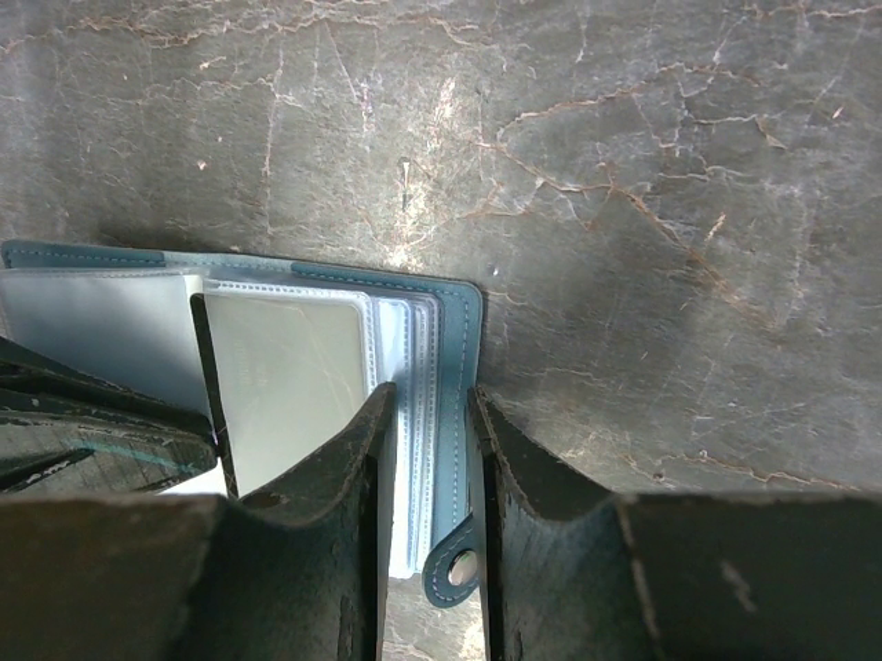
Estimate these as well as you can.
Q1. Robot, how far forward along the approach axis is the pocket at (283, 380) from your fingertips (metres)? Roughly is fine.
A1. 0.01 m

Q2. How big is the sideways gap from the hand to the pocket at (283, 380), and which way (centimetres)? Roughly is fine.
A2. Left 4 cm

